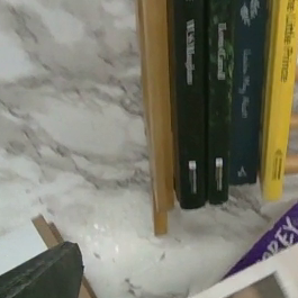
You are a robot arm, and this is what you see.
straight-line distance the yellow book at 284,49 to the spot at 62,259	18cm
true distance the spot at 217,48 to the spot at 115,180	21cm
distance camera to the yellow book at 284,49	26cm
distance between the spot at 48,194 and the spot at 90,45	14cm
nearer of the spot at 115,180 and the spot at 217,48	The spot at 217,48
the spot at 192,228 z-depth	43cm
